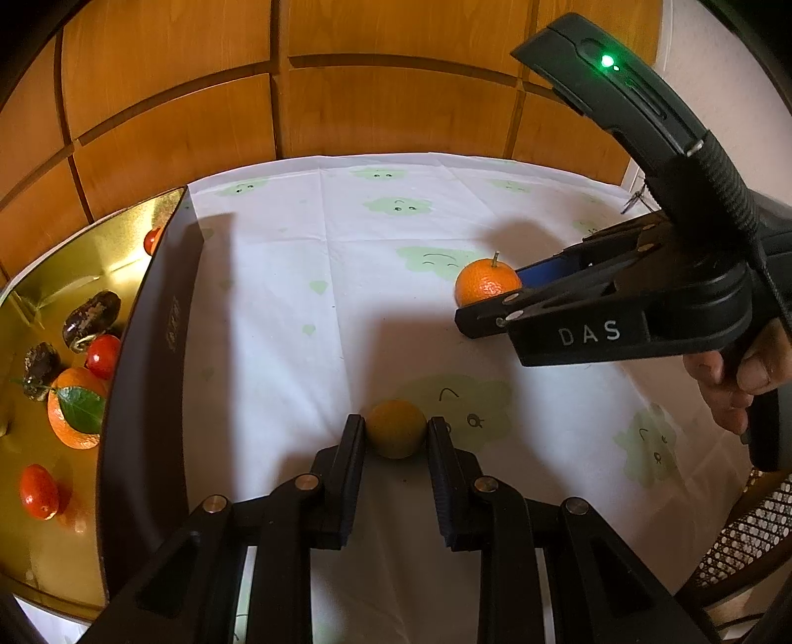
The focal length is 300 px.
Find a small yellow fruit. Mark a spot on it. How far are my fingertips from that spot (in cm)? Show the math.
Where the fingertips would meet: at (393, 424), depth ≈ 13.1 cm
Small yellow fruit: at (394, 423), depth ≈ 11.1 cm
Forward = object depth - fingertip depth = 11.1 - 13.1 = -2.0 cm
Right of the fingertips ≈ 0.1 cm
Down from the fingertips ≈ -0.5 cm
Straight-line distance = √(forward² + right² + down²) = √((-2.0)² + 0.1² + (-0.5)²) = 2.1 cm
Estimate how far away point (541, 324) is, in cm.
8.4
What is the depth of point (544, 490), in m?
0.11
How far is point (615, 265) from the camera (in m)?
0.08
